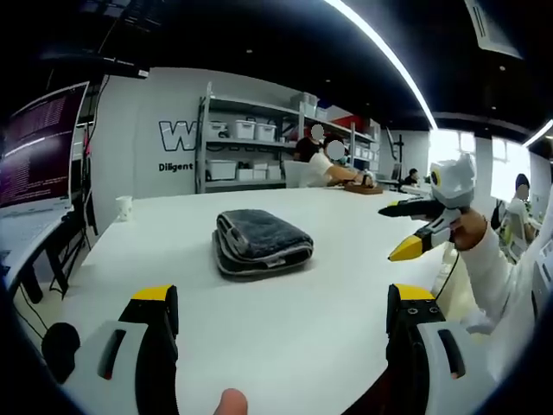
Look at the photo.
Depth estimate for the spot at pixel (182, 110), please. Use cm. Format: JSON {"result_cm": 220.0}
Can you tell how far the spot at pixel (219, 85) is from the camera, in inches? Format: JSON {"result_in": 95.5}
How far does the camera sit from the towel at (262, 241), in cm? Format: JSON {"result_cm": 32.6}
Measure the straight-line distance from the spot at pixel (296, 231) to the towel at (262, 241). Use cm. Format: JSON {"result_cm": 7.8}
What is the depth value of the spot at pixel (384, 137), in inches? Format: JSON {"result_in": 208.1}
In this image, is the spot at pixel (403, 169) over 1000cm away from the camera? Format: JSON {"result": false}
